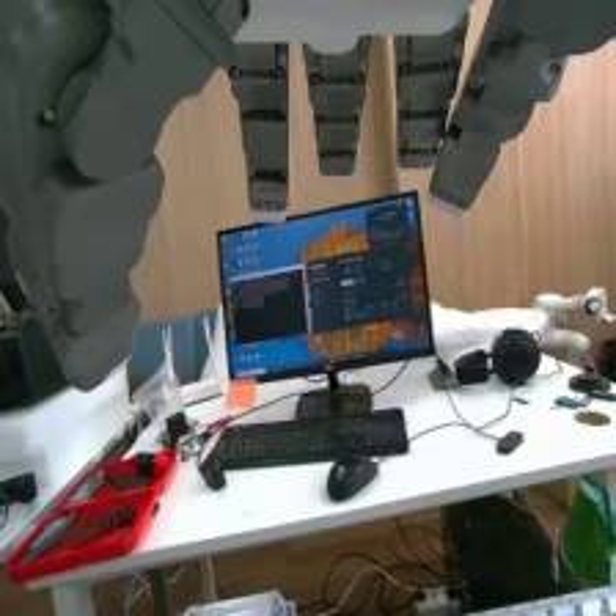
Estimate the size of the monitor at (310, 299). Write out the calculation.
True span ≈ 54.3 cm
Edges: (222, 309), (427, 287)
Span in pixels = √((427 − 222)² + (309 − 287)²) = 206 px
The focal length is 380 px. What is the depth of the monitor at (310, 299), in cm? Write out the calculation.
Distance = focal length × true span ÷ span in pixels = 380 × 54.3 ÷ 206 = 100.2 cm
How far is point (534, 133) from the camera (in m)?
2.529
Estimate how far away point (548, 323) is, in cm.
108.8
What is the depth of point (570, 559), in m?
1.100
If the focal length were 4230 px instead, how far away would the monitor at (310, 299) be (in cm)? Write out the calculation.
Distance = focal length × true span ÷ span in pixels = 4230 × 54.3 ÷ 206 = 1115.0 cm
